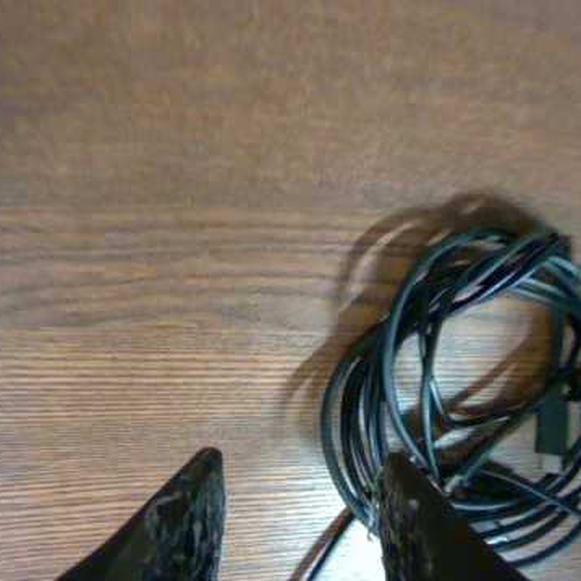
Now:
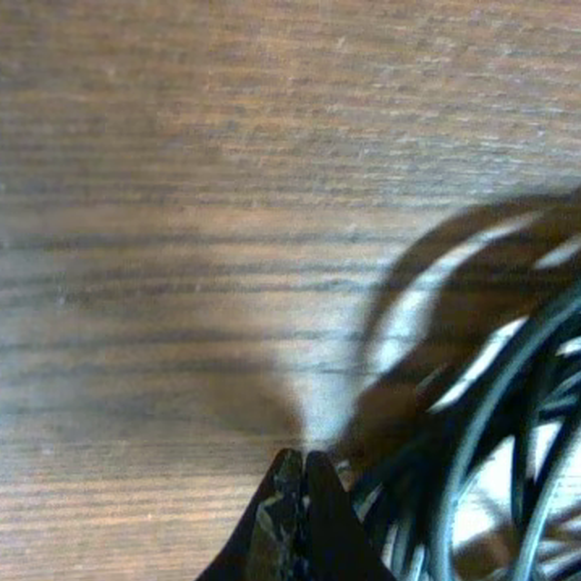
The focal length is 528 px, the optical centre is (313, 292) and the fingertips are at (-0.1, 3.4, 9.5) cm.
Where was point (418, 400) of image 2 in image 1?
[374, 315]
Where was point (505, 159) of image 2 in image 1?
[405, 193]
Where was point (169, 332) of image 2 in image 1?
[252, 271]
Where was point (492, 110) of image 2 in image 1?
[397, 172]
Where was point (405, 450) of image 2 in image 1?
[368, 339]
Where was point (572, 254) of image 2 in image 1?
[442, 239]
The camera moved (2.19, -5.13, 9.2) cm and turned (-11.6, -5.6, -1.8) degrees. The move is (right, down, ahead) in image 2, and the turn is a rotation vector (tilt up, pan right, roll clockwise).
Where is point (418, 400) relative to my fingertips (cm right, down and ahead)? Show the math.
In image 1: (374, 315)
Lens distortion: small
With the camera's turn undone = (374, 315) rotated by (11.6, 5.6, 1.8) degrees = (429, 210)
Parallax in y = 210 - 400 = -190 px
Pixels from centre = 210 - 292 = -82 px
Depth = (focal length * move down - pixels from centre * move ahead) / parallax = (528 * (-5.13) - (-82) * 9.2) / (-190) = (-2708.64 - (-754.4)) / (-190) = -1954.24 / (-190) = 10.3 cm
Right of the camera = (x - centre x) * depth / focal length = (418 - 313) * 10.3 / 528 = 2.0 cm
Down from the camera = (y - centre y) * depth / focal length = (400 - 292) * 10.3 / 528 = 2.1 cm
From the fingertips = (right, down, depth) - fingertips = (2.0, 2.1, 10.3) - (-0.1, 3.4, 9.5) = (2.1, -1.3, 0.8) cm
Would closing now pinch that exact spot? maybe
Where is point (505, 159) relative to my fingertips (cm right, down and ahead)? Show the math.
In image 1: (405, 193)
Lens distortion: small
With the camera's turn undone = (405, 193) rotated by (11.6, 5.6, 1.8) degrees = (472, 77)
Parallax in y = 77 - 159 = -82 px
Pixels from centre = 77 - 292 = -215 px
Depth = (focal length * move down - pixels from centre * move ahead) / parallax = (528 * (-5.13) - (-215) * 9.2) / (-82) = (-2708.64 - (-1978)) / (-82) = -730.64 / (-82) = 8.9 cm
Right of the camera = (x - centre x) * depth / focal length = (505 - 313) * 8.9 / 528 = 3.2 cm
Down from the camera = (y - centre y) * depth / focal length = (159 - 292) * 8.9 / 528 = -2.2 cm
From the fingertips = (right, down, depth) - fingertips = (3.2, -2.2, 8.9) - (-0.1, 3.4, 9.5) = (3.3, -5.6, -0.6) cm
Would closing now pinch that exact spot? no
